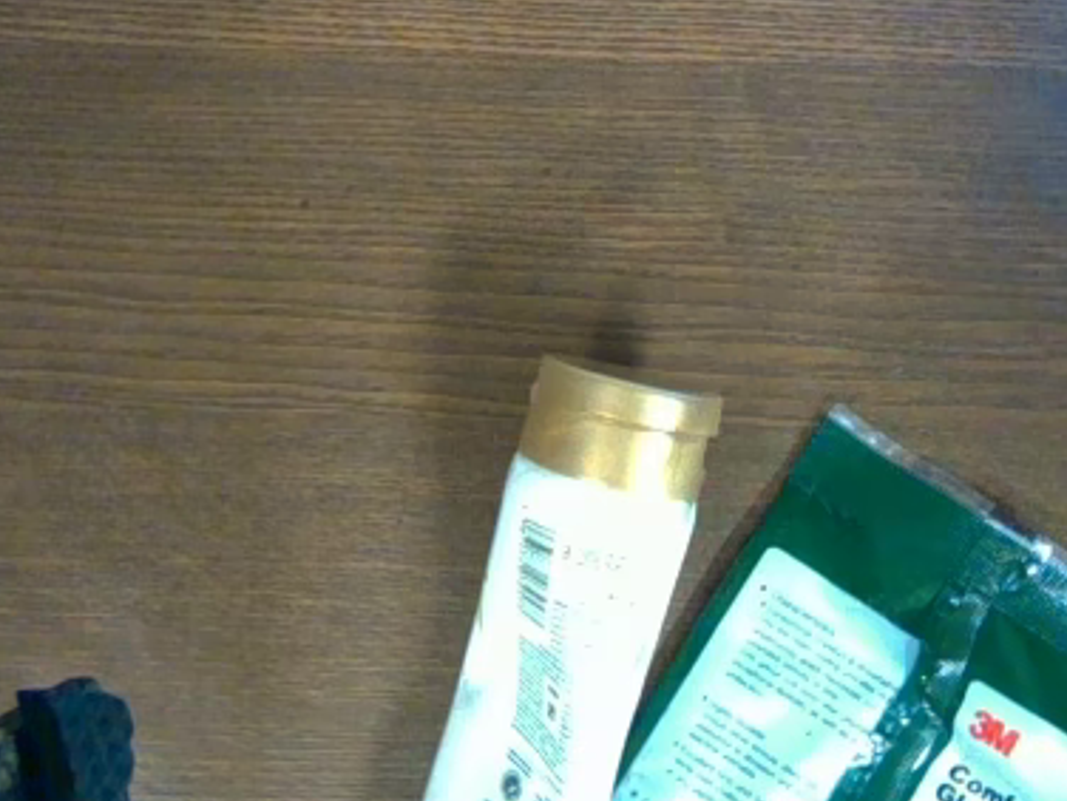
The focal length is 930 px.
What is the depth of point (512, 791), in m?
0.226
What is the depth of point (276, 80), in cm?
26.5
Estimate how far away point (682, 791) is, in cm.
26.2
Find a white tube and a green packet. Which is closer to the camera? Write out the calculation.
White tube: at (600, 495), depth ≈ 21.7 cm
Green packet: at (858, 765), depth ≈ 25.9 cm
Comparison: 21.7 < 25.9
Closer to the camera: white tube
